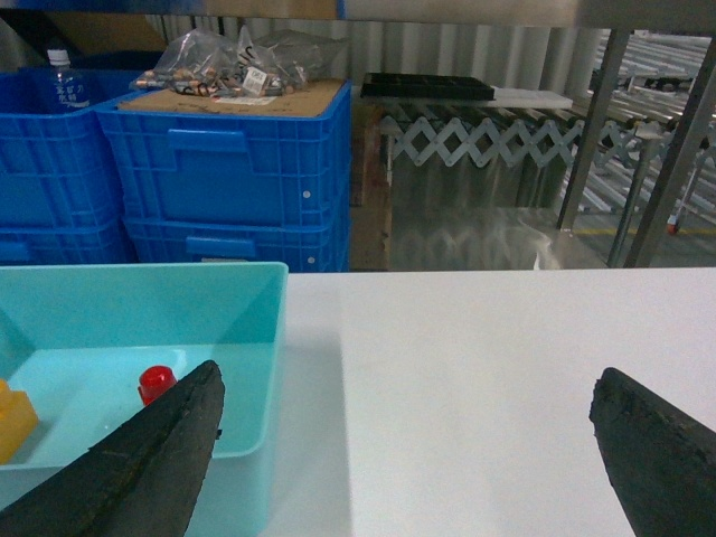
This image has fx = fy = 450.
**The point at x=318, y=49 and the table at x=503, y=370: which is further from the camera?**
My answer is the point at x=318, y=49.

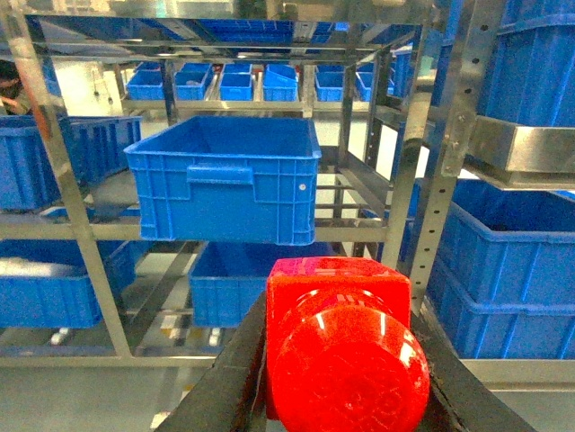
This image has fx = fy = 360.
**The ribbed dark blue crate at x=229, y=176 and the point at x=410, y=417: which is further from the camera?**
My answer is the ribbed dark blue crate at x=229, y=176.

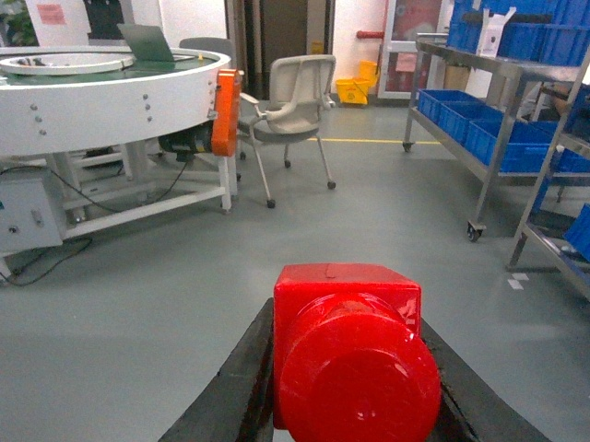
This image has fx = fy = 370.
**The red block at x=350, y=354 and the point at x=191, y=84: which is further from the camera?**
My answer is the point at x=191, y=84.

